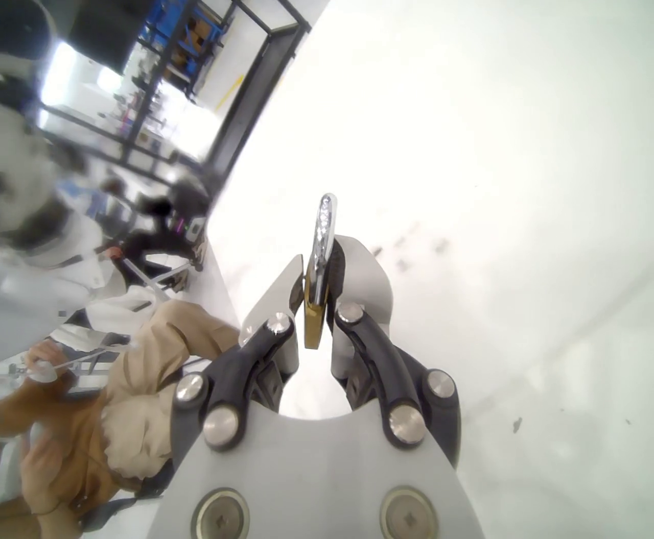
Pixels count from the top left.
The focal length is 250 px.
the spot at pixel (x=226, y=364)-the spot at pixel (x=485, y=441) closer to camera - the spot at pixel (x=226, y=364)
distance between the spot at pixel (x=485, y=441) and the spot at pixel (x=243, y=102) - 124.6 centimeters
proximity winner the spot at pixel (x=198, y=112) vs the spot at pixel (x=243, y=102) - the spot at pixel (x=243, y=102)
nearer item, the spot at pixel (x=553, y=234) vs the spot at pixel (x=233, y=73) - the spot at pixel (x=553, y=234)
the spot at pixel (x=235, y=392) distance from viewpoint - 6.8 centimeters
